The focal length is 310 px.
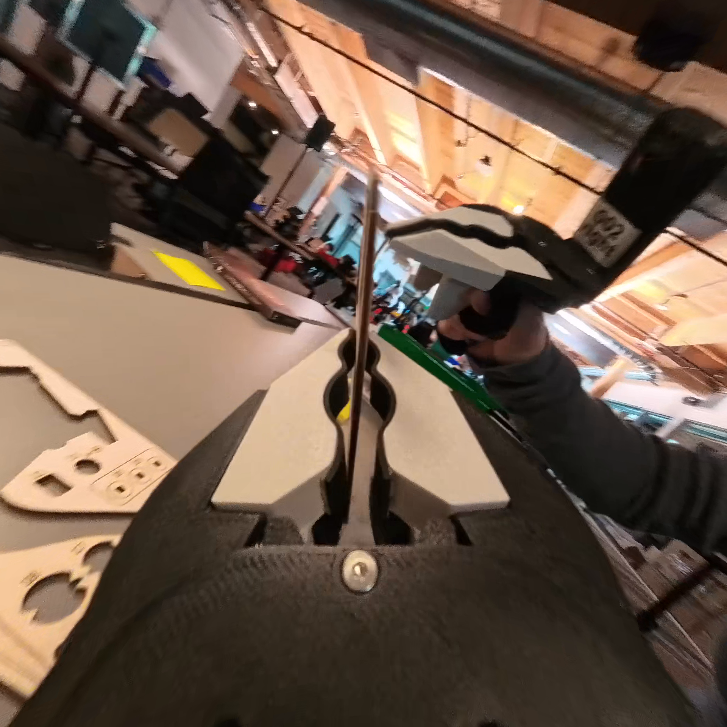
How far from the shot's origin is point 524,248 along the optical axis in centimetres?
20.7

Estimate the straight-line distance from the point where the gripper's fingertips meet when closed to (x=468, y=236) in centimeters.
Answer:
9.8

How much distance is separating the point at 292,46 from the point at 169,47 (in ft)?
6.758

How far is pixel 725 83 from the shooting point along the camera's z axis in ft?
7.063

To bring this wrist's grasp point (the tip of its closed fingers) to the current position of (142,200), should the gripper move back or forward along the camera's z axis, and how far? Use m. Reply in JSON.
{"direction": "forward", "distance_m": 1.659}

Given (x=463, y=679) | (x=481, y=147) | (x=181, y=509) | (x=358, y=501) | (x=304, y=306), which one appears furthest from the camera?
(x=481, y=147)

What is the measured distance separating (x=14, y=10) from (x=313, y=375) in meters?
6.874

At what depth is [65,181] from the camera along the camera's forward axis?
31.7 cm

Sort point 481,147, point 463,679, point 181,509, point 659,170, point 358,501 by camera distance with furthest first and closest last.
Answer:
point 481,147
point 358,501
point 659,170
point 181,509
point 463,679

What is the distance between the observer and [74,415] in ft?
0.502

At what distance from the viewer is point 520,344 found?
24.2 cm

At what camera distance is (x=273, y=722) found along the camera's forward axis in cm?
3.7

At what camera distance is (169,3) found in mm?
4685

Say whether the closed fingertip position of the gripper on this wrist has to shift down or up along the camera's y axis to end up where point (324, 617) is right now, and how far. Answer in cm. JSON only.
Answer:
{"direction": "down", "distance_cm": 5.3}

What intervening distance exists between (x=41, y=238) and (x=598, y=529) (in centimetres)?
668.7

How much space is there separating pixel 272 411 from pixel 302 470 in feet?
0.076

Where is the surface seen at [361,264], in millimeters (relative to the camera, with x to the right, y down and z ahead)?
(-1, -36, 110)

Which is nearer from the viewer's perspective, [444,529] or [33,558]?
[444,529]

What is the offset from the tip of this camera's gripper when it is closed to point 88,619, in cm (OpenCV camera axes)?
(-4.3, 5.5, -10.5)

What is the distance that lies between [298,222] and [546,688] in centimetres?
394.6

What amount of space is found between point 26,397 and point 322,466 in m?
0.169

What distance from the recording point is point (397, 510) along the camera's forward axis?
0.253 feet

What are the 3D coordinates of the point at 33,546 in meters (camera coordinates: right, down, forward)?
(-0.113, 0.063, 0.105)

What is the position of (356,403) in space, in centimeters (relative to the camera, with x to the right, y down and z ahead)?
(-0.3, 1.7, 13.0)

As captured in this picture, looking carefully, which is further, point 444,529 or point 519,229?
point 519,229

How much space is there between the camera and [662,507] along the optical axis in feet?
0.981

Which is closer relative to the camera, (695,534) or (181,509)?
(181,509)
